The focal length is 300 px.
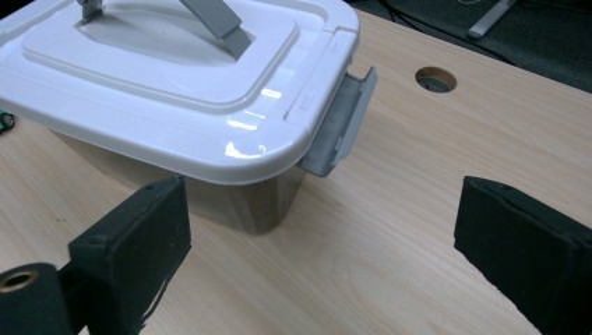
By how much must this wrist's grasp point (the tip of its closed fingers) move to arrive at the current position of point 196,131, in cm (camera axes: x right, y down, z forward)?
(-5.9, -2.4, 4.1)

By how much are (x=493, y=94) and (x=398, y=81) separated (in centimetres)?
11.1

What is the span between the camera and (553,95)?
13.92 inches

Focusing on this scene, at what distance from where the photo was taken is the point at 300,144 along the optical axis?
15.2 centimetres

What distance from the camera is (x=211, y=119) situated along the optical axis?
0.525 ft

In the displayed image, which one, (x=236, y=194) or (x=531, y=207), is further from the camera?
(x=236, y=194)

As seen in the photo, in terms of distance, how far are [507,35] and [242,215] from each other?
1.821m

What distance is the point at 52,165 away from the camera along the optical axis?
30.3 cm

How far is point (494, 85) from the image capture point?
0.365 metres

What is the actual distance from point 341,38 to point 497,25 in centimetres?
180.5

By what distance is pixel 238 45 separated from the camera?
0.610ft

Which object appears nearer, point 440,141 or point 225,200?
point 225,200

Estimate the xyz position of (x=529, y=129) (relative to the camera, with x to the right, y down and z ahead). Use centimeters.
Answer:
(25.3, -4.1, 32.5)

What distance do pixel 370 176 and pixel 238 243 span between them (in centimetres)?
13.8

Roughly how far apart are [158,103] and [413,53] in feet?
1.151

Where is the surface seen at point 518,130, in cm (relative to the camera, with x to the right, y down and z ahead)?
(24.0, -3.9, 32.3)

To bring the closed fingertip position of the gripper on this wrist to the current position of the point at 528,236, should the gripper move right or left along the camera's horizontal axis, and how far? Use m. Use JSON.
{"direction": "right", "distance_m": 0.044}

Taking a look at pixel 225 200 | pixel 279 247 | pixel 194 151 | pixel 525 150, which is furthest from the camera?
pixel 525 150

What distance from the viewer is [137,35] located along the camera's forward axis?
0.647ft

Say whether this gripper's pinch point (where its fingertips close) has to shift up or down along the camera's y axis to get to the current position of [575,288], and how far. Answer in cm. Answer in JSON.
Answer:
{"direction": "down", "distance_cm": 1.7}

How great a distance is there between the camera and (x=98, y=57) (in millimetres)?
182

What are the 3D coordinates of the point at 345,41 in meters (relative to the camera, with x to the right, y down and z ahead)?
(0.032, -0.081, 0.193)

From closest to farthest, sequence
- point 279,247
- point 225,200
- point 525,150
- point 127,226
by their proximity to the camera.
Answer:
point 127,226, point 225,200, point 279,247, point 525,150

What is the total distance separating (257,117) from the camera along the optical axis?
0.525ft

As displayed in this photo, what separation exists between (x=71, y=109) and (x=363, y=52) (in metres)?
0.344

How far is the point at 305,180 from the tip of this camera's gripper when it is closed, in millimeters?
177

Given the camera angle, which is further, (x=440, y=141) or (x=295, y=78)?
(x=440, y=141)
